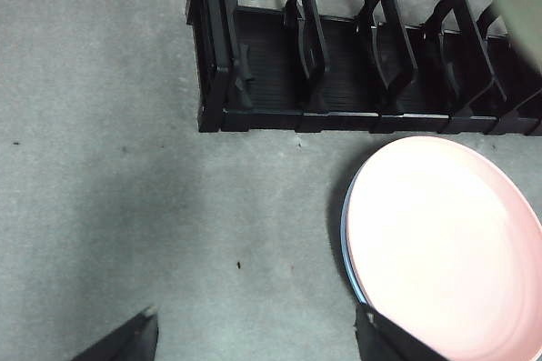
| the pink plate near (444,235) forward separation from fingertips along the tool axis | 23.7 centimetres |
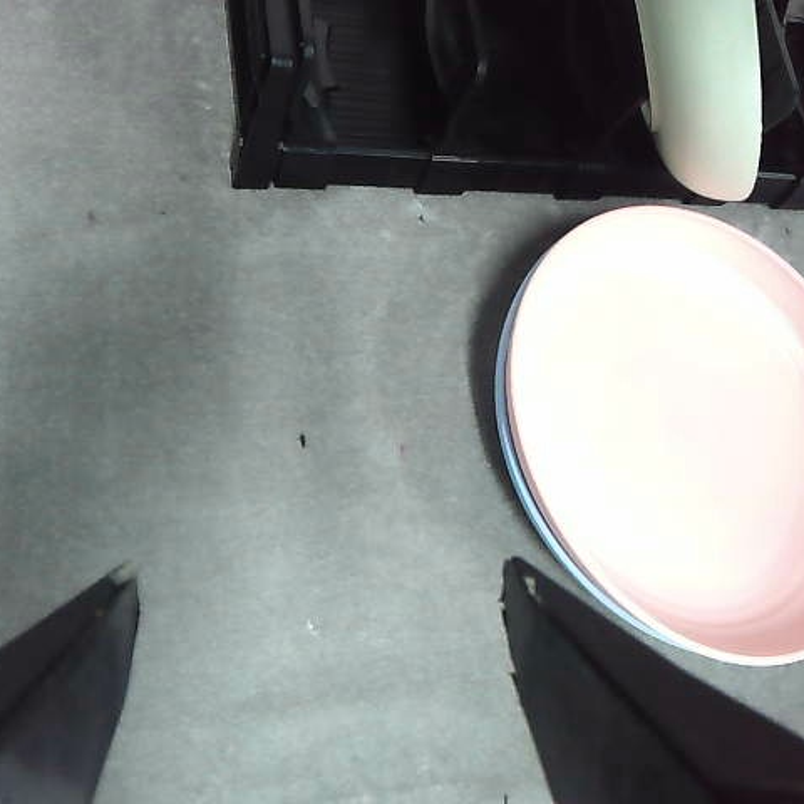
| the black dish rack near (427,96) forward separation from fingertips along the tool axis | 28.6 centimetres |
